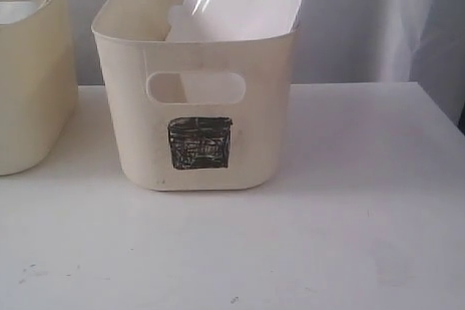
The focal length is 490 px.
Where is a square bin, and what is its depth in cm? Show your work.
Pixel: (199, 111)
Opposite edges: (107, 95), (288, 95)
Size in pixels = 288 - 107 = 181 px
Real size ≈ 16.1 cm
Distance = focal length × real size / size in pixels = 490 × 16.1 / 181 = 43.6 cm
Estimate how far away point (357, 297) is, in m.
0.37
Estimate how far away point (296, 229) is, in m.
0.45
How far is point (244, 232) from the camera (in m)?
0.44
